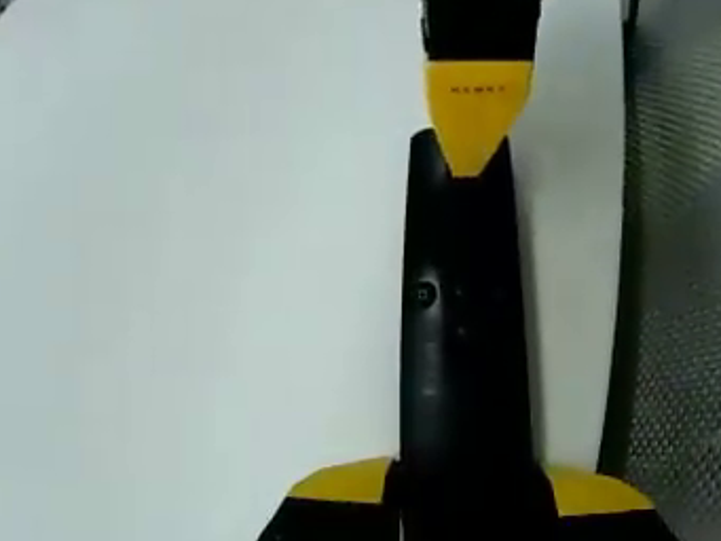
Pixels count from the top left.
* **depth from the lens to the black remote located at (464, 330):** 128 mm
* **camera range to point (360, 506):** 89 mm
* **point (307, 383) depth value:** 147 mm
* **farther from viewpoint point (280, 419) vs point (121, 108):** point (121, 108)
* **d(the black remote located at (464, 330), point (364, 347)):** 36 mm
